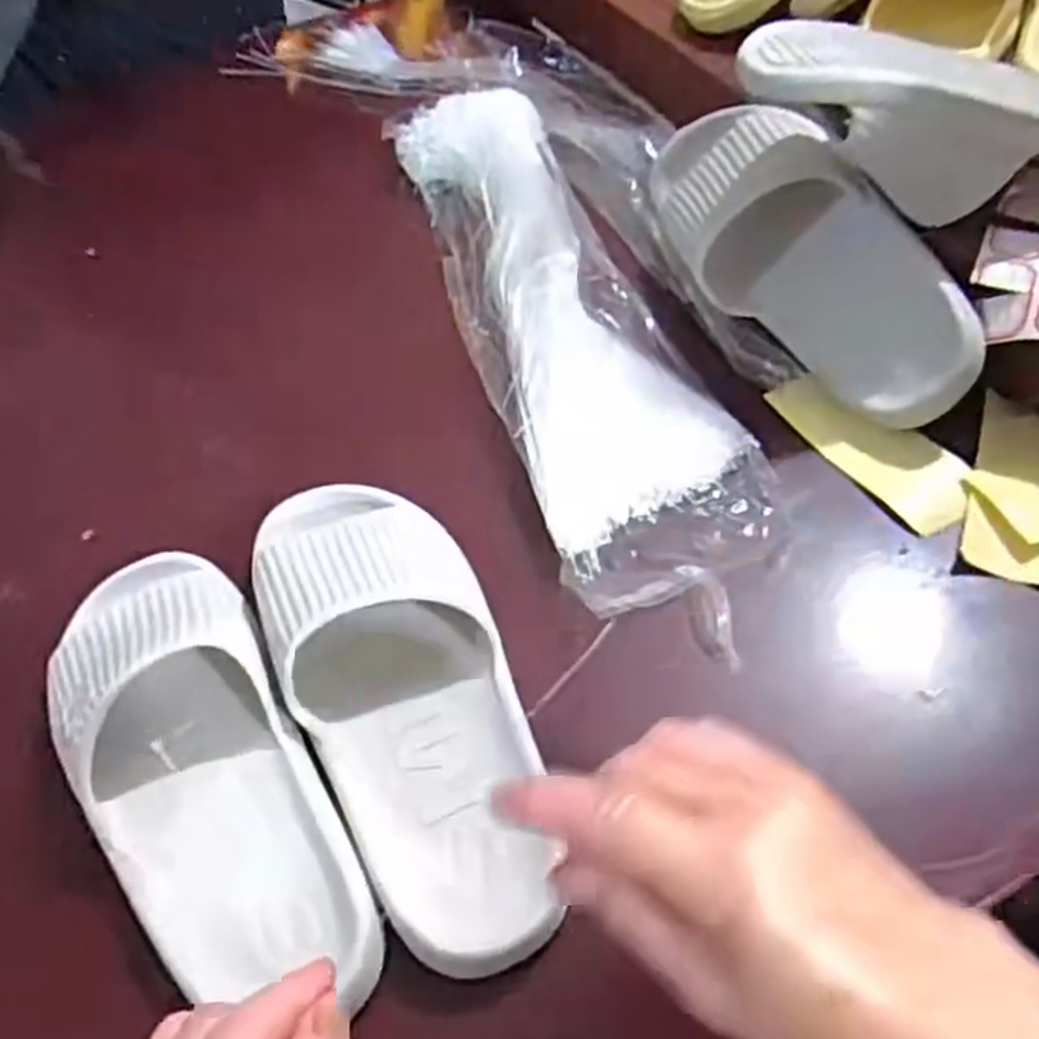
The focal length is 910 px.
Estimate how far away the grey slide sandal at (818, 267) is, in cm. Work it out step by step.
Edges: (683, 128), (940, 418)
True span ≈ 24.4 cm
Span in the image = √((940 − 683)² + (418 − 128)²) = 387 px
Distance from the camera = focal length × true span ÷ span in the image = 910 × 24.4 ÷ 387 = 57.4 cm
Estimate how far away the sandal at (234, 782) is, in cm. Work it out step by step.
Edges: (155, 554), (354, 1013)
True span ≈ 22.9 cm
Span in the image = √((354 − 155)² + (1013 − 554)²) = 500 px
Distance from the camera = focal length × true span ÷ span in the image = 910 × 22.9 ÷ 500 = 41.7 cm
